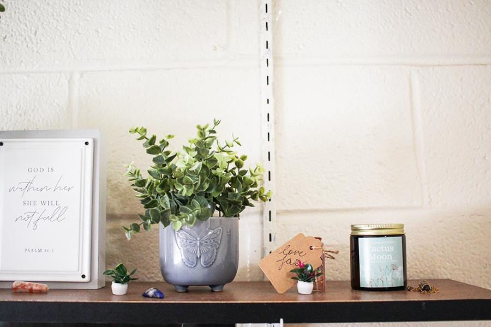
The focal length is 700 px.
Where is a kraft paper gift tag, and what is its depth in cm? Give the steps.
Position in the image: (290, 259)
Endpoints: (268, 278), (319, 240)
Size in the image = √((319 - 268)² + (278 - 240)²) = 64 px
Physical size ≈ 8.6 cm
Distance = focal length × physical size / size in the image = 700 × 8.6 / 64 = 94.1 cm
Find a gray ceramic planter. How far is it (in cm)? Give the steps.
Position in the image: (200, 254)
Endpoints: (160, 267), (238, 240)
Size in the image = √((238 - 160)² + (267 - 240)²) = 83 px
Physical size ≈ 10.8 cm
Distance = focal length × physical size / size in the image = 700 × 10.8 / 83 = 91.1 cm
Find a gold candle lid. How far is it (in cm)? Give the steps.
Position in the image: (377, 229)
Endpoints: (351, 229), (403, 228)
Size in the image = √((403 - 351)² + (229 - 228)²) = 52 px
Physical size ≈ 7.0 cm
Distance = focal length × physical size / size in the image = 700 × 7.0 / 52 = 94.2 cm
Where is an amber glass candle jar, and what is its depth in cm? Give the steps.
Position in the image: (378, 256)
Endpoints: (376, 224), (380, 290)
Size in the image = √((380 - 376)² + (290 - 224)²) = 66 px
Physical size ≈ 8.8 cm
Distance = focal length × physical size / size in the image = 700 × 8.8 / 66 = 93.3 cm
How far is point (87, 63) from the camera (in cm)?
111.9
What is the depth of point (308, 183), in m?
1.09
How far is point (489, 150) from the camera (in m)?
1.09
